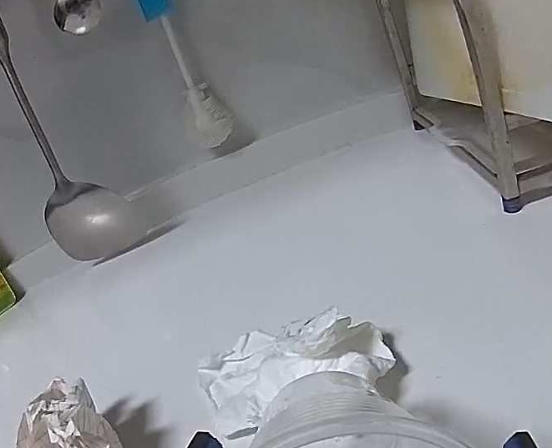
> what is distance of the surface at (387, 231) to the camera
34.8 centimetres
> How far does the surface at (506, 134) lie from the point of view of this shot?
28.6 centimetres
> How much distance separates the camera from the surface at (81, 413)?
22.6 centimetres
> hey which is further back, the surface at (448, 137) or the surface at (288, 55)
The surface at (288, 55)
